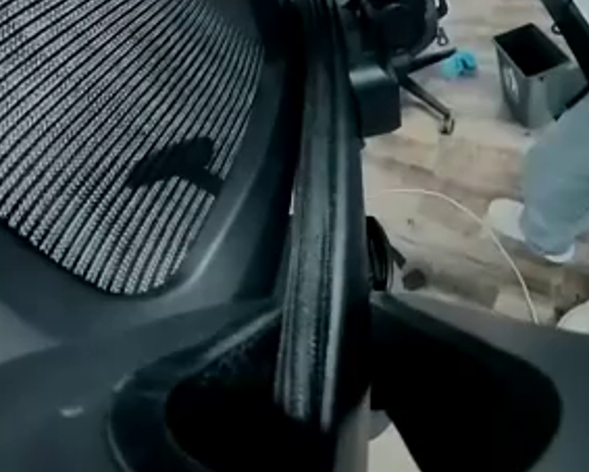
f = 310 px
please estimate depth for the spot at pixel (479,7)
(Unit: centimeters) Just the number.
119.4

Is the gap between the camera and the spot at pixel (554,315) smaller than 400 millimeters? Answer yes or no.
no

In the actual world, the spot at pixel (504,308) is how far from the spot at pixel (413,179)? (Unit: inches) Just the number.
21.1

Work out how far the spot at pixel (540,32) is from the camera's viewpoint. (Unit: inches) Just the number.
27.9

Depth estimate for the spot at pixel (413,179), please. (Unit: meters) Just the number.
1.094

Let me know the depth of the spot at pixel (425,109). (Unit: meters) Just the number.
1.170

